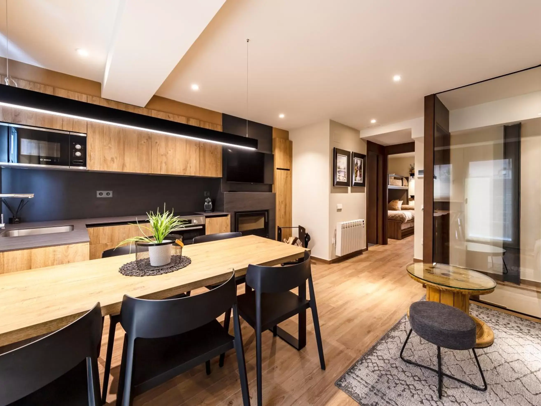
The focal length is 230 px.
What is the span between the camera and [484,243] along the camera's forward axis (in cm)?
298

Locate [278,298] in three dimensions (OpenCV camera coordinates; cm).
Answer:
(6, 75, 184)

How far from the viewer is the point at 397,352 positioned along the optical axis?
1933 millimetres

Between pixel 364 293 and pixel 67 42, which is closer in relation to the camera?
pixel 67 42

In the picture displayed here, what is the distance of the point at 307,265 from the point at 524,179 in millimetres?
2876

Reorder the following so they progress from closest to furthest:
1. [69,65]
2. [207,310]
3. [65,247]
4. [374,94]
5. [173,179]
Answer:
1. [207,310]
2. [65,247]
3. [69,65]
4. [374,94]
5. [173,179]

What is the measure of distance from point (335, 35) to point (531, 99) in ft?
7.94

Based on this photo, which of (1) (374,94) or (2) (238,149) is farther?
(2) (238,149)

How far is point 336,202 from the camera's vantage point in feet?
14.5

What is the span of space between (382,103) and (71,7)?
3621mm

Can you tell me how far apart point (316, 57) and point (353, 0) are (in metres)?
0.70

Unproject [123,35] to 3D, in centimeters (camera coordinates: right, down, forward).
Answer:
(-111, -127, 177)

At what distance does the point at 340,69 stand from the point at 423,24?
32.5 inches

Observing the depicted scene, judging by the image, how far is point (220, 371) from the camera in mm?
1725

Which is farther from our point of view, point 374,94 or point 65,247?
point 374,94

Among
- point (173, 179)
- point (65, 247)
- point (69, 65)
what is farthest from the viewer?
point (173, 179)

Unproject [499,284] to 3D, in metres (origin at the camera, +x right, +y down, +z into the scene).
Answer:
(2.76, 0.98, 2.83)

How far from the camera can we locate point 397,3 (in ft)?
5.51

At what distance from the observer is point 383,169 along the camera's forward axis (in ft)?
18.8

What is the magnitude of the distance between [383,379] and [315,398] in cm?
54

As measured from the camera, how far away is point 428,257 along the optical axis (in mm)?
3191

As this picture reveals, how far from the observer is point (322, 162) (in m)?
4.32

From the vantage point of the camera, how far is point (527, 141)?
8.60 feet
